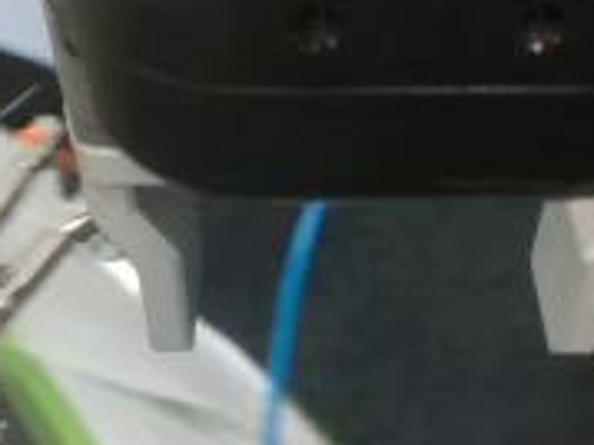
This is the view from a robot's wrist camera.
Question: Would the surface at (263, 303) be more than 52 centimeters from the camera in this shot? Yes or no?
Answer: Yes

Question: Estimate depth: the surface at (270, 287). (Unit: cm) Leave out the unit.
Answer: 95.9

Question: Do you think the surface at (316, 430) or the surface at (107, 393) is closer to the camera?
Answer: surface at (107, 393)

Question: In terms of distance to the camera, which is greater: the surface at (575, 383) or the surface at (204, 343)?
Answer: surface at (204, 343)

